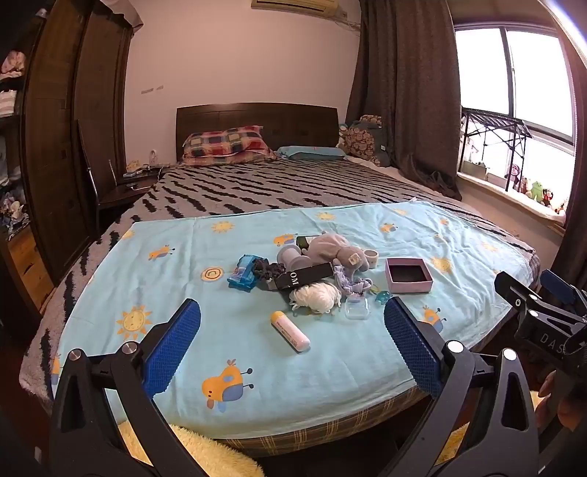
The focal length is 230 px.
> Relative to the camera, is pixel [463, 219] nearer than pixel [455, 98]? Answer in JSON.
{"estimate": true}
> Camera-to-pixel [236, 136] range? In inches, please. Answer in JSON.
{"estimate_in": 61.1}
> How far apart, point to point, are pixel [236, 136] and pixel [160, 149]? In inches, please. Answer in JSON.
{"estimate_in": 29.3}
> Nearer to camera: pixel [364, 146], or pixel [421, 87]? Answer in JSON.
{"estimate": "pixel [421, 87]"}
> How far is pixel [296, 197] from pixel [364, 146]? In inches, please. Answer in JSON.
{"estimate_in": 51.1}
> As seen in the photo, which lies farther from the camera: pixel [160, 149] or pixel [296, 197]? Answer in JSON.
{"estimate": "pixel [160, 149]"}
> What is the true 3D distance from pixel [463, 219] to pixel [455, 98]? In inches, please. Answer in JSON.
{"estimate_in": 34.2}
